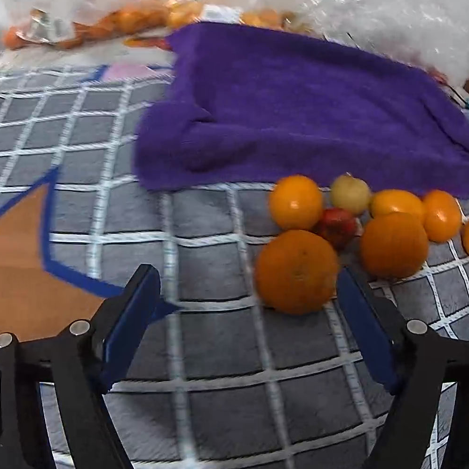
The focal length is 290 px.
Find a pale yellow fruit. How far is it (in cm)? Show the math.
Pixel: (349, 192)
Endpoints: (330, 185), (369, 203)
Span in pixels = √((369 − 330)² + (203 − 185)²) = 43 px
True span ≈ 2.8 cm
Distance from the camera = focal length × true span ÷ span in pixels = 290 × 2.8 ÷ 43 = 18.9 cm
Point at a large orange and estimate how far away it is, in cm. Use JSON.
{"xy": [297, 271], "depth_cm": 12.4}
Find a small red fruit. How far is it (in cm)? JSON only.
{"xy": [337, 226], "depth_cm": 16.2}
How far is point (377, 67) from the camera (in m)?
0.337
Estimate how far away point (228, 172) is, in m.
0.179
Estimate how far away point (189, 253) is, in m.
0.148
